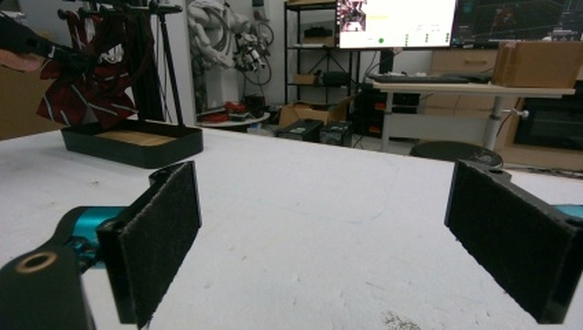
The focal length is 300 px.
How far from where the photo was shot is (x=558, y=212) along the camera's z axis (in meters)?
0.061

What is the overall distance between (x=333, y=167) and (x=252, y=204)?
0.133 m

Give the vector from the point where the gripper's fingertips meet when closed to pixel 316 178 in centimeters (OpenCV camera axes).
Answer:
(2.0, 0.9, 22.9)

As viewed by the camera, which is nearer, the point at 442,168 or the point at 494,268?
the point at 494,268

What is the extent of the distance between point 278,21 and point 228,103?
41.59 inches

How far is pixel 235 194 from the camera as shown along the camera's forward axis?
11.88 inches

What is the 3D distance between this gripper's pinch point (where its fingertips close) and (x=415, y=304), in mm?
113

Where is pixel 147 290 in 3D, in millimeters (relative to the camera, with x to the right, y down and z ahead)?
(-34, 30, 70)

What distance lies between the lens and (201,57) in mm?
2697

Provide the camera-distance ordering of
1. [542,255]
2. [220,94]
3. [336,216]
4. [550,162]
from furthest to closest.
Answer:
[220,94], [550,162], [336,216], [542,255]

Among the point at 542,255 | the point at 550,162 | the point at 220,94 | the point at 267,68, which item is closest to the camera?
the point at 542,255

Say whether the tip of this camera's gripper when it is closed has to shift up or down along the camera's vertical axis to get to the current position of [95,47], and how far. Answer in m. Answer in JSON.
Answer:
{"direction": "up", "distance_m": 0.170}

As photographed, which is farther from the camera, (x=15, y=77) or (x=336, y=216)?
(x=15, y=77)

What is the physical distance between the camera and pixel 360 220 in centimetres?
25.5

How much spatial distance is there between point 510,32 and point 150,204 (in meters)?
1.890

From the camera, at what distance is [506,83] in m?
1.267

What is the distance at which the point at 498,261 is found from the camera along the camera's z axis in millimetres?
75

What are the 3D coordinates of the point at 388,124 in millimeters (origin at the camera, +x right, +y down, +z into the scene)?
(577, -238, 1787)

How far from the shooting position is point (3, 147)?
45.1 centimetres

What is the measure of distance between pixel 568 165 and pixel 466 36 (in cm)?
130.5

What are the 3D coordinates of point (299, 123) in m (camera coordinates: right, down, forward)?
(0.045, -0.260, 1.894)

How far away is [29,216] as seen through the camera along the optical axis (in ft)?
0.857

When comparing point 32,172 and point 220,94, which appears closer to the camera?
point 32,172

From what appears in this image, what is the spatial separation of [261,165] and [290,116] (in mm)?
2394

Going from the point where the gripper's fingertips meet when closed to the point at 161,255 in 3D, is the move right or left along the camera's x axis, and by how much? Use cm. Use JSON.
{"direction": "left", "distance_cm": 4.2}

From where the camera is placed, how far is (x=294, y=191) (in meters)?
0.309

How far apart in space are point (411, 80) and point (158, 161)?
1307 mm
